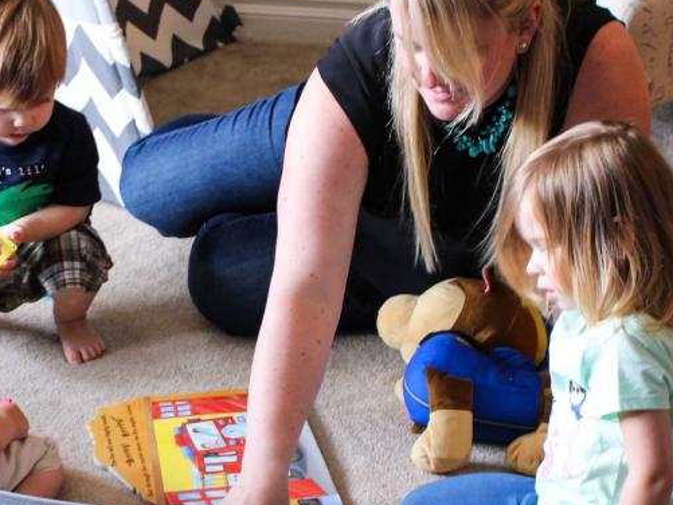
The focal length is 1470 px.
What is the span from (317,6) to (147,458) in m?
1.59

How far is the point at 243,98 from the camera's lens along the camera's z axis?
2.82 m

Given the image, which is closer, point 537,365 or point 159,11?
point 537,365

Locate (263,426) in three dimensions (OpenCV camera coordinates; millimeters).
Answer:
(-65, 156, 1317)

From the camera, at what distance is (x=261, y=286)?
2.01 metres

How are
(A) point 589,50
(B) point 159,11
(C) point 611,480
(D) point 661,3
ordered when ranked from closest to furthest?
(C) point 611,480 → (A) point 589,50 → (D) point 661,3 → (B) point 159,11

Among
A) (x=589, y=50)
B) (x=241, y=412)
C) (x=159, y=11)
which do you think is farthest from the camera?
(x=159, y=11)

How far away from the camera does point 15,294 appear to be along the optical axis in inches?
80.1

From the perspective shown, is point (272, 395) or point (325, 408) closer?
point (272, 395)

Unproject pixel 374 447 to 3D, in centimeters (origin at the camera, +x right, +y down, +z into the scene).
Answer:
(5, 24, 181)

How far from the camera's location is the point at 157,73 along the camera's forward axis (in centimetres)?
292

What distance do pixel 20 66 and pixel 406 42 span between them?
25.5 inches

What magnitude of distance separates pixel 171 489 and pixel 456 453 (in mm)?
336

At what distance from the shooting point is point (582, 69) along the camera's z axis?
1554 mm

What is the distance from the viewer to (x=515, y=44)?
4.69ft

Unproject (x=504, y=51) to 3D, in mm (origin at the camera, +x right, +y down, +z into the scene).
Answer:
(160, -192, 1419)

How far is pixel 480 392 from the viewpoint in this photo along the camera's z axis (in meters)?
1.78

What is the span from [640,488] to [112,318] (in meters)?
1.06

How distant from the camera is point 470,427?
5.75 ft

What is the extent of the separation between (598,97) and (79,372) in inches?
32.1

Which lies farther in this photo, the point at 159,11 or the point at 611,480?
the point at 159,11

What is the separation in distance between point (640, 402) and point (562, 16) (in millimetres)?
479

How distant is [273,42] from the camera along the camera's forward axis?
3.14 metres
